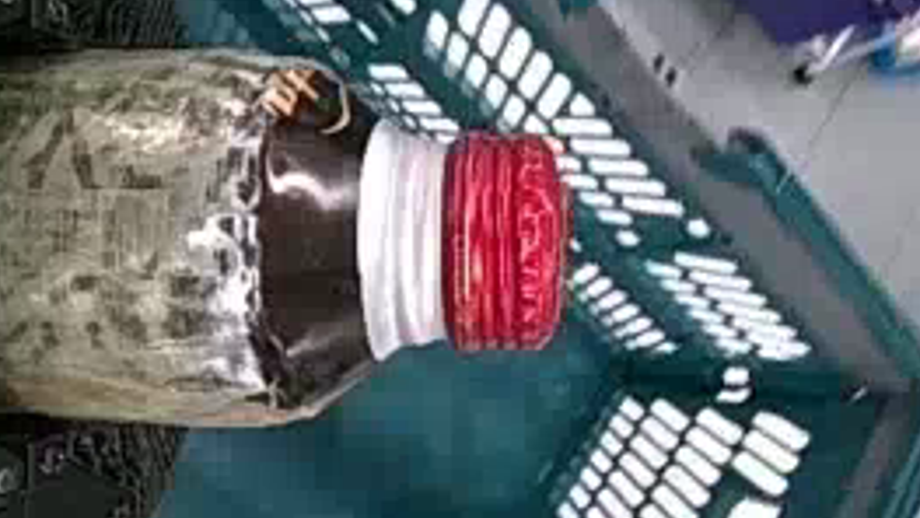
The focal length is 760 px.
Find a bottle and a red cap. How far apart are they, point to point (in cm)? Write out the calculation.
Bottle: at (152, 239), depth ≈ 11.8 cm
Red cap: at (508, 204), depth ≈ 13.3 cm
Gap across the image ≈ 5.7 cm
Depth gap = 13.3 - 11.8 = 1.5 cm
Total distance = sqrt(gap across the image^2 + depth gap^2) = sqrt(5.7^2 + 1.5^2) = 5.9 cm
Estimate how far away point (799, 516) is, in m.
0.361
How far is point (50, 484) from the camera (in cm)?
12.9
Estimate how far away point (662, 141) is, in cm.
32.7
